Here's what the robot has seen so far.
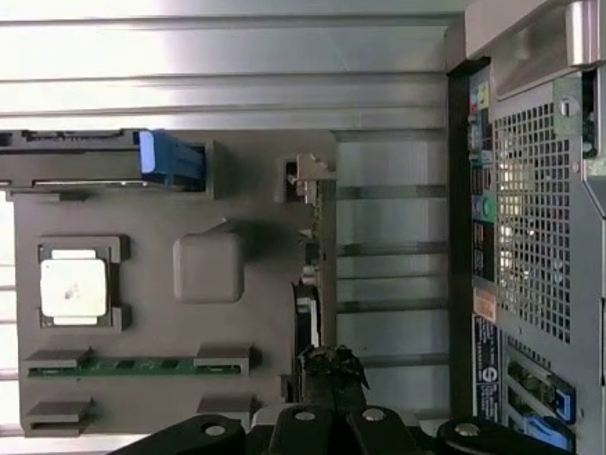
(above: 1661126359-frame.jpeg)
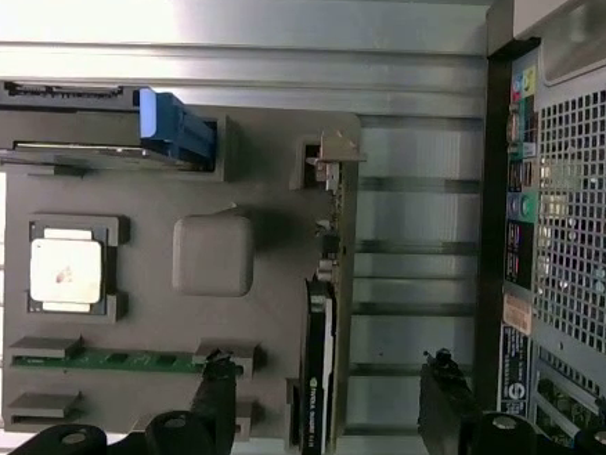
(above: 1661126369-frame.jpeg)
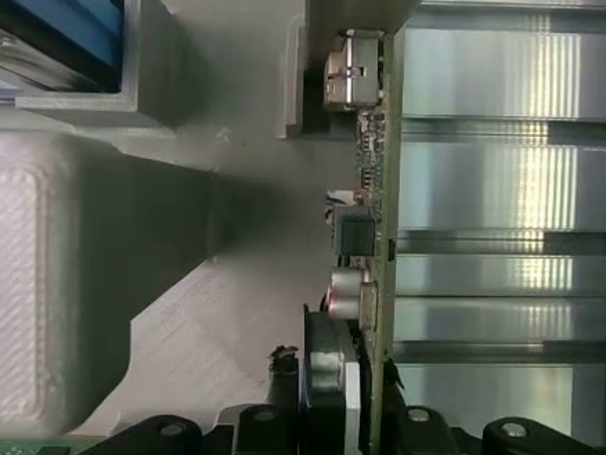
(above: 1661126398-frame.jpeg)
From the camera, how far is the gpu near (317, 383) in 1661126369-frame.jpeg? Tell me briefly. Around 27.1 cm.
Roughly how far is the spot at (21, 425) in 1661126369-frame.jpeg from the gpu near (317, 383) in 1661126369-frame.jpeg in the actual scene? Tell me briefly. 18.6 cm or so.
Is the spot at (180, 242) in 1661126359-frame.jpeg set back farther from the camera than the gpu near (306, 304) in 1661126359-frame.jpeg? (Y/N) N.
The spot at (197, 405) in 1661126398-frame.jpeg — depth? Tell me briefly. Estimated at 19.3 cm.
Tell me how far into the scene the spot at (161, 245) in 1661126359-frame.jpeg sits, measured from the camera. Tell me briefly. Looks like 37.1 cm.
